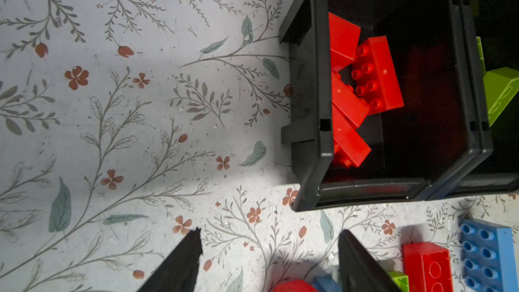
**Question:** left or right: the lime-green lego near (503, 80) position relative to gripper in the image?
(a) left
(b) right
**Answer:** b

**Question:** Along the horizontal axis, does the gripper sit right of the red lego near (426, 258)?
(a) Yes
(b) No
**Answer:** b

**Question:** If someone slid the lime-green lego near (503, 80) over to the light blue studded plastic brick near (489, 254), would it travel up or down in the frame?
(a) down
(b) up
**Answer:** a

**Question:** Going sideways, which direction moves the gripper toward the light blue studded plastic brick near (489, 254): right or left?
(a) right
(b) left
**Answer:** a

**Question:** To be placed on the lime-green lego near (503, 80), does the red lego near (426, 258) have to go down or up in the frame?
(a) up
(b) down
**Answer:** a

